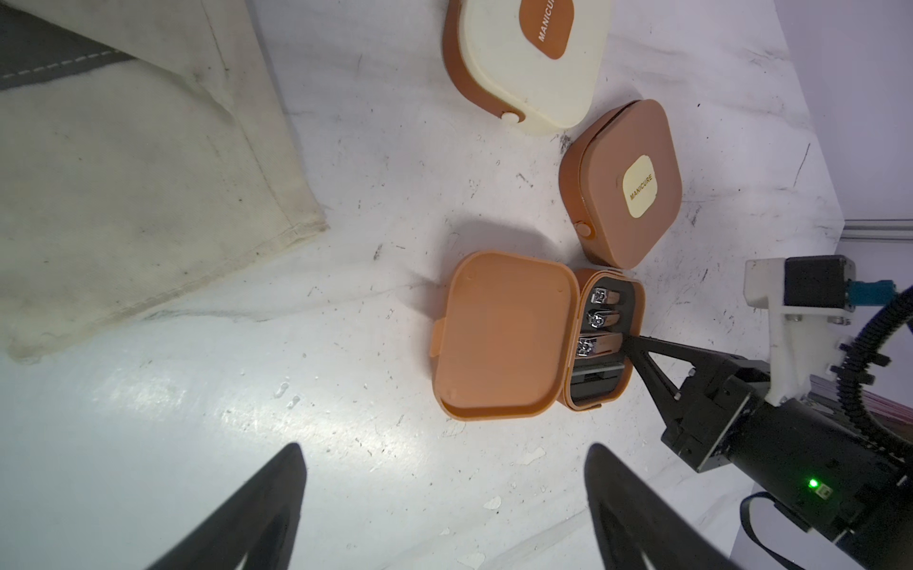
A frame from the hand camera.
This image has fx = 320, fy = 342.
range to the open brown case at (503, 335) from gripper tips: 141 mm
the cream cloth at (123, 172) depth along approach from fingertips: 76 mm
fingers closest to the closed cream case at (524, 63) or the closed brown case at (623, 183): the closed cream case
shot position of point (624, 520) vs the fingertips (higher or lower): lower
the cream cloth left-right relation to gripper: left
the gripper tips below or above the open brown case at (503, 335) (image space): below
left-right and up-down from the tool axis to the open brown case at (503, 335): 39 mm right, 48 mm down
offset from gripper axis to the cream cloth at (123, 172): 136 mm left, 66 mm up
